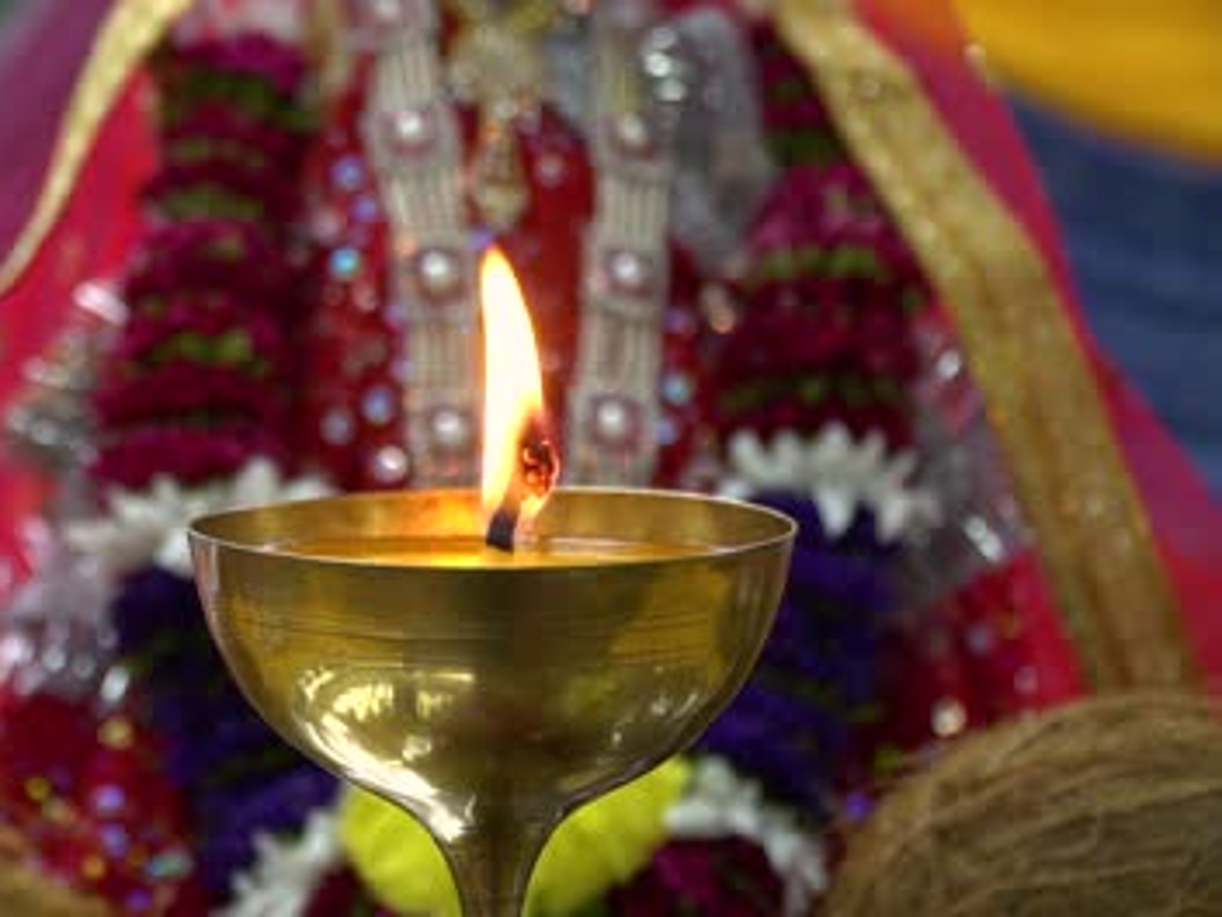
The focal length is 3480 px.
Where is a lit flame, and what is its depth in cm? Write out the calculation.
Position in the image: (508, 394)
Endpoints: (498, 251), (515, 519)
Size in pixels = sqrt((515 - 498)^2 + (519 - 251)^2) = 269 px
True size: about 2.9 cm
Depth = focal length * true size / size in pixels = 3480 * 2.9 / 269 = 37.5 cm
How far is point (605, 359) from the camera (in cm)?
56.4
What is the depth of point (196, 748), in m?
0.540
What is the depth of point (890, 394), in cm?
55.2
